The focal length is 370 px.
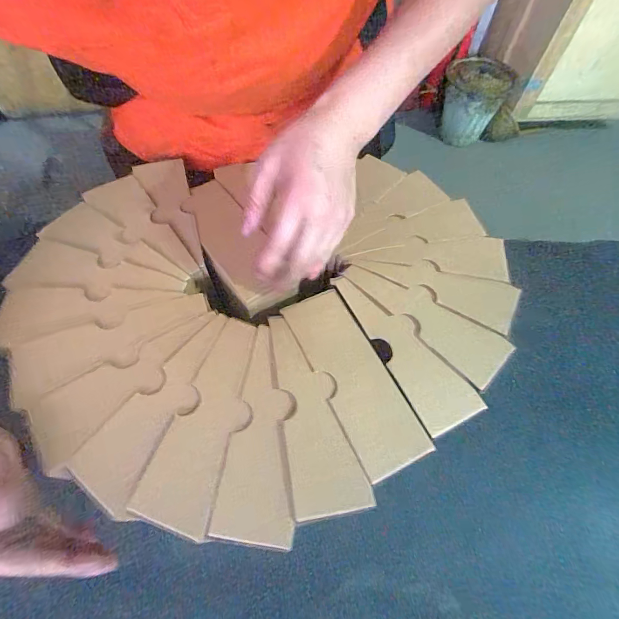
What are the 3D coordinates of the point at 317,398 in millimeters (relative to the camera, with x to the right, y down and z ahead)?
(6, 70, 294)

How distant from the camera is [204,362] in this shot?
0.997 ft

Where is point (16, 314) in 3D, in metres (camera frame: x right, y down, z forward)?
(-0.254, 0.005, 0.322)

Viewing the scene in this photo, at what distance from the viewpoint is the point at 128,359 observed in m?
0.304

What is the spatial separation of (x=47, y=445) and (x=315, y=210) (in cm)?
26.2

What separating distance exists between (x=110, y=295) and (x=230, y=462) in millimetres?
185

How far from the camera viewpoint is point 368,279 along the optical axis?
0.357 metres

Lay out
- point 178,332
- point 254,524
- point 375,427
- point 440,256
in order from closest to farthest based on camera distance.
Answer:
point 254,524 → point 375,427 → point 178,332 → point 440,256

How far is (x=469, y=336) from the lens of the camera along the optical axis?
13.09 inches

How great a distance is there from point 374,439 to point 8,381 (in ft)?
0.953

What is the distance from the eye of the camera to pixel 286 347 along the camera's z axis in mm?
316

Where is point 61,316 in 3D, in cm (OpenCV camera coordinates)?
(-21.4, 0.6, 32.1)

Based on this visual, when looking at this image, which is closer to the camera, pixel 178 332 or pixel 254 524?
pixel 254 524

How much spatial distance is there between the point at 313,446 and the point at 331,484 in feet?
0.093

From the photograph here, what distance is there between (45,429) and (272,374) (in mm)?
173

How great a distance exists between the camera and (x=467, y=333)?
334 millimetres

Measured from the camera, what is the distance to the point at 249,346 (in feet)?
1.036

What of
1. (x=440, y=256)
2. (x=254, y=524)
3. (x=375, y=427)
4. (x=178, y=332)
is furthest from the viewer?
(x=440, y=256)

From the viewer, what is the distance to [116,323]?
32.0 centimetres

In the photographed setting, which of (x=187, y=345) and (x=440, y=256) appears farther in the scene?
(x=440, y=256)

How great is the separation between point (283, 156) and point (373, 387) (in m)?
0.196

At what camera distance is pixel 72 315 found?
322mm
